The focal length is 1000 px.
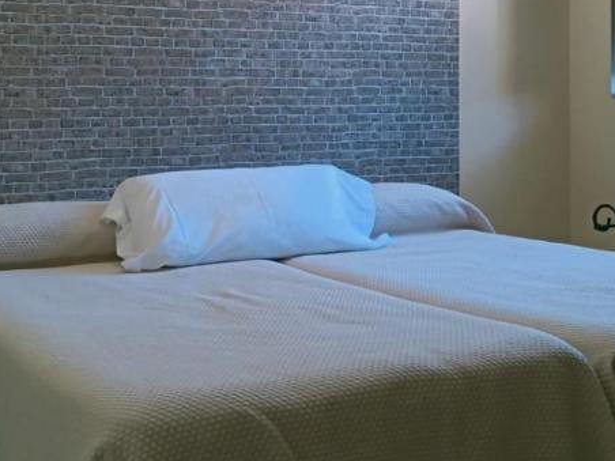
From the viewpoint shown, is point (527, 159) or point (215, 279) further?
point (527, 159)

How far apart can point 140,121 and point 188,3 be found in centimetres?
48

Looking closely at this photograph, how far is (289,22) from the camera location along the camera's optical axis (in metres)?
3.86

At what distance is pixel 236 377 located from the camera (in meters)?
1.75

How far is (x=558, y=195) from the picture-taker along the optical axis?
4.67 m

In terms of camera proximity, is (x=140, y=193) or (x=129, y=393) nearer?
(x=129, y=393)

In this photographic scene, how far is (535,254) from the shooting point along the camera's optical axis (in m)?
3.10

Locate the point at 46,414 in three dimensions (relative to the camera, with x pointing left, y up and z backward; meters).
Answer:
(0.46, -0.32, -1.80)

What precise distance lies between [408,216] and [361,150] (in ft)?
1.75

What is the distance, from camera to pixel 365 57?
13.3 ft

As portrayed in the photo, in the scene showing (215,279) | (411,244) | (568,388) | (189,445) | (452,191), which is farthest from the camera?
(452,191)

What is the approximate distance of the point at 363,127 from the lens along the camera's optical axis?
13.4 ft

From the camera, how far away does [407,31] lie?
413 cm

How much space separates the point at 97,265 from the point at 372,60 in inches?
60.8

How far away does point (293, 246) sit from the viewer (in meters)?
3.22

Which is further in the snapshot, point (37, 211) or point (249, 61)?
point (249, 61)

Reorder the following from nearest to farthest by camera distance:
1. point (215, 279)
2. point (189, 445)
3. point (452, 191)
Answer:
point (189, 445)
point (215, 279)
point (452, 191)

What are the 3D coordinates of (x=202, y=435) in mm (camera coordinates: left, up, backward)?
(165, -318, -1591)

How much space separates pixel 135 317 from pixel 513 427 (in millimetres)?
886

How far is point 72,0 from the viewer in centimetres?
345

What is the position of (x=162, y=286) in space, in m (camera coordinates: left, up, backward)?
(0.39, -0.15, -2.70)

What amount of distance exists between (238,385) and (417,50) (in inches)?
107

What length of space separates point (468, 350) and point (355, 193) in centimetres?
161
